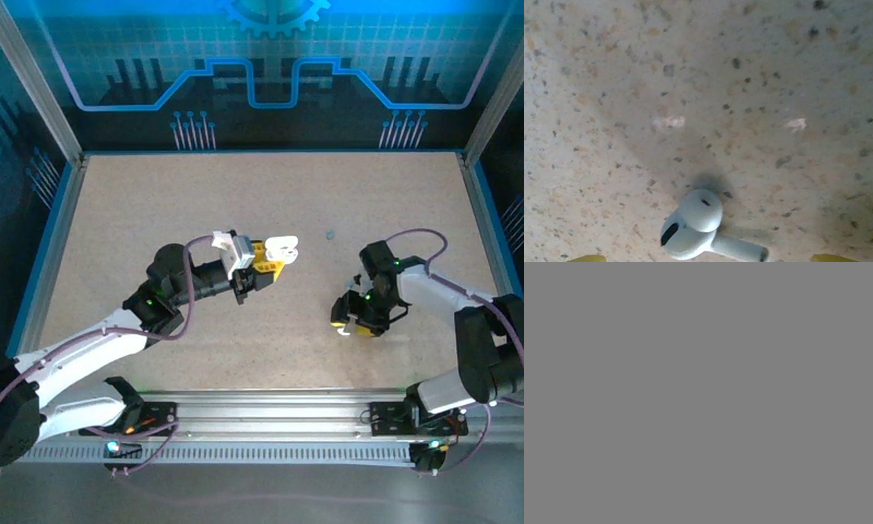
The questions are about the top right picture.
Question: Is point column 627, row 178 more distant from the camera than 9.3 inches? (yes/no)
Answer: No.

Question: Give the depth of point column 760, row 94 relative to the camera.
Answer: Maybe 3.1 inches.

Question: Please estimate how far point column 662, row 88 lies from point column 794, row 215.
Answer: Roughly 2.0 inches in a straight line.

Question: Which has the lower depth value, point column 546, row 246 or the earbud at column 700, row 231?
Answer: The earbud at column 700, row 231, by the look of it.

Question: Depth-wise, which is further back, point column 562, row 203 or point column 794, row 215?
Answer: It would be point column 562, row 203.

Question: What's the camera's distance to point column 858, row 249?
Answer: Looks like 3.6 inches.

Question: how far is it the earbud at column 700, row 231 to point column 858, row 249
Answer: The distance is about 1.7 inches.

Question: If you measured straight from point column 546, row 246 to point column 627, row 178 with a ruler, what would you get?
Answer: Estimated: 3.2 inches.

